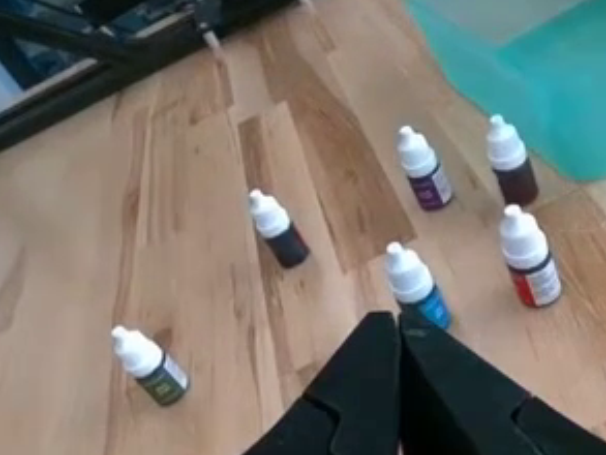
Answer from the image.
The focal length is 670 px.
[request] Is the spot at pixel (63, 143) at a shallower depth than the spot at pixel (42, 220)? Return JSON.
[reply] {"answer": false}
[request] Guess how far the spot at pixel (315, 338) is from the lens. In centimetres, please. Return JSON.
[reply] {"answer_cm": 32.5}
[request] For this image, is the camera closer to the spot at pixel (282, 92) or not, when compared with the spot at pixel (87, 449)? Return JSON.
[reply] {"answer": false}
